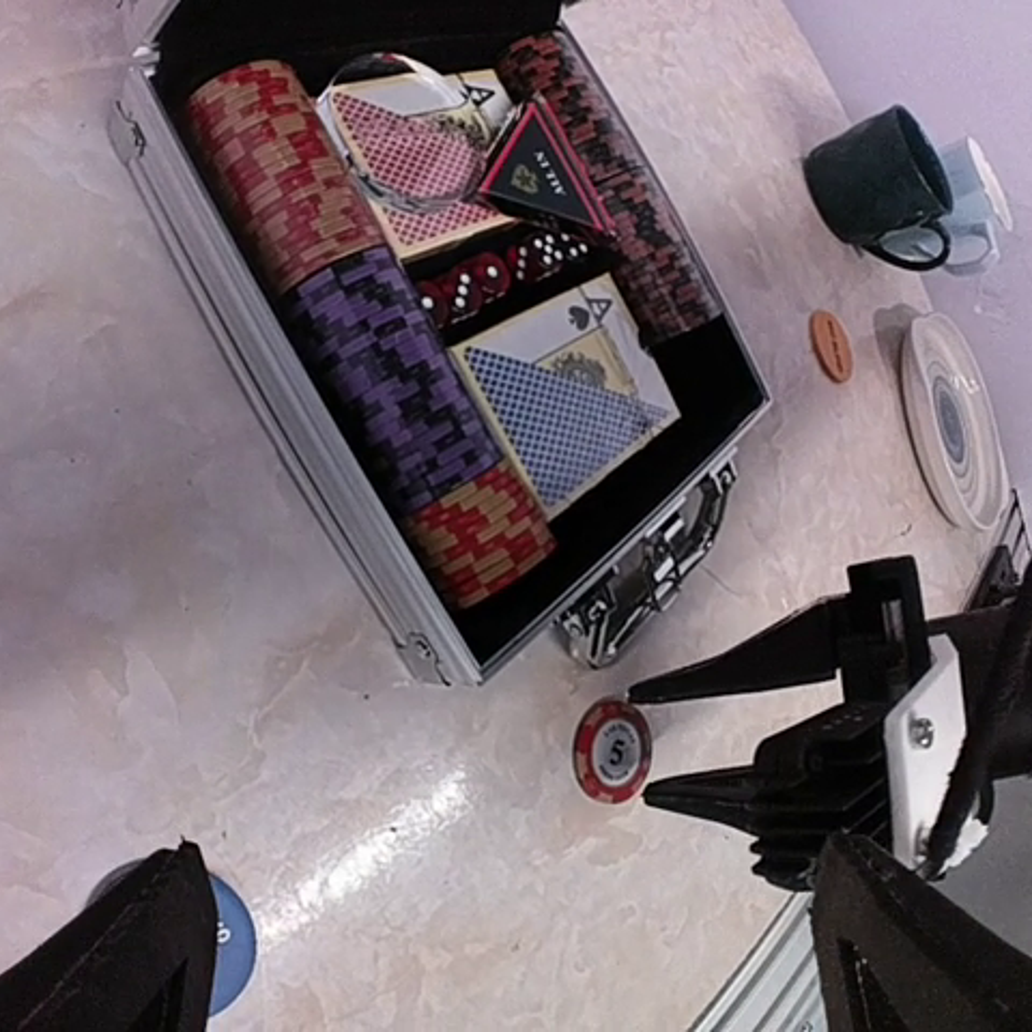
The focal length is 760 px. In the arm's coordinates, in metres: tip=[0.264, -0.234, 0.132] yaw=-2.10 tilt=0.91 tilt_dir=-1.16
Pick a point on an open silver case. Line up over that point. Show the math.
Open silver case: at (289, 409)
Where the gripper would land: (233, 793)
Offset right in the image ≈ 0.005 m
Offset up in the image ≈ 0.105 m
Image right, in the arm's axes = (cos(yaw), sin(yaw)) = (cos(-2.10), sin(-2.10)) = (-0.505, -0.863)
Image up, in the arm's axes = (-sin(yaw), cos(yaw)) = (0.863, -0.505)
Move = offset right · image right + offset up · image up = 0.005 · (-0.505, -0.863) + 0.105 · (0.863, -0.505) = (0.088, -0.057) m
Goal = tip + move = (0.264, -0.234) + (0.088, -0.057) = (0.352, -0.291) m
Distance to move = √(0.088² + (-0.057)²) = 0.105 m
Lined up to begin with (within 0.02 m)? 0.105 ≥ 0.02, so no
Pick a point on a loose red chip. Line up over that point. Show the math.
Loose red chip: at (609, 751)
Where the gripper would land: (233, 793)
Offset right in the image ≈ 0.142 m
Offset up in the image ≈ 0.007 m
Image right, in the arm's axes = (cos(yaw), sin(yaw)) = (cos(-2.10), sin(-2.10)) = (-0.505, -0.863)
Image up, in the arm's axes = (-sin(yaw), cos(yaw)) = (0.863, -0.505)
Move = offset right · image right + offset up · image up = 0.142 · (-0.505, -0.863) + 0.007 · (0.863, -0.505) = (-0.066, -0.126) m
Goal = tip + move = (0.264, -0.234) + (-0.066, -0.126) = (0.198, -0.360) m
Distance to move = √((-0.066)² + (-0.126)²) = 0.142 m
Lined up to begin with (within 0.02 m)? 0.142 ≥ 0.02, so no
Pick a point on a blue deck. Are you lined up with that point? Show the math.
Blue deck: at (553, 409)
Where the gripper would land: (233, 793)
Offset right in the image ≈ 0.095 m
Offset up in the image ≈ 0.123 m
Image right, in the arm's axes = (cos(yaw), sin(yaw)) = (cos(-2.10), sin(-2.10)) = (-0.505, -0.863)
Image up, in the arm's axes = (-sin(yaw), cos(yaw)) = (0.863, -0.505)
Move = offset right · image right + offset up · image up = 0.095 · (-0.505, -0.863) + 0.123 · (0.863, -0.505) = (0.058, -0.144) m
Goal = tip + move = (0.264, -0.234) + (0.058, -0.144) = (0.322, -0.378) m
Distance to move = √(0.058² + (-0.144)²) = 0.155 m
Lined up (within 0.02 m)? 0.155 ≥ 0.02, so no
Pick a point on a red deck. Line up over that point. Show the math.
Red deck: at (403, 153)
Where the gripper would land: (233, 793)
Offset right in the image ≈ 0.030 m
Offset up in the image ≈ 0.197 m
Image right, in the arm's axes = (cos(yaw), sin(yaw)) = (cos(-2.10), sin(-2.10)) = (-0.505, -0.863)
Image up, in the arm's axes = (-sin(yaw), cos(yaw)) = (0.863, -0.505)
Move = offset right · image right + offset up · image up = 0.030 · (-0.505, -0.863) + 0.197 · (0.863, -0.505) = (0.155, -0.125) m
Goal = tip + move = (0.264, -0.234) + (0.155, -0.125) = (0.419, -0.359) m
Distance to move = √(0.155² + (-0.125)²) = 0.199 m
Lined up to begin with (within 0.02 m)? 0.199 ≥ 0.02, so no
